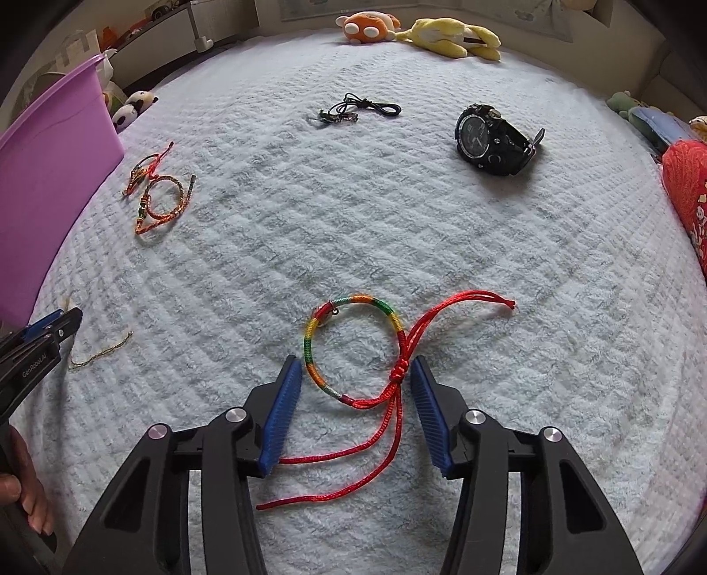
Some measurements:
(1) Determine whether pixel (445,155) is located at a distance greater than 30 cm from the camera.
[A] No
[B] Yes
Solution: [A]
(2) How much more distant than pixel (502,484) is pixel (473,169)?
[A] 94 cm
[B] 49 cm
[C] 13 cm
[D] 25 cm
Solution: [C]
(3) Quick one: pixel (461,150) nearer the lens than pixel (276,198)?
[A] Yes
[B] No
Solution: [B]
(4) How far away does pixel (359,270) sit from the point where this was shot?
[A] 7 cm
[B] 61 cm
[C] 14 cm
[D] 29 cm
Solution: [C]
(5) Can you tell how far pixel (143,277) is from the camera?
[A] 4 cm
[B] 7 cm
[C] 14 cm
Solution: [C]
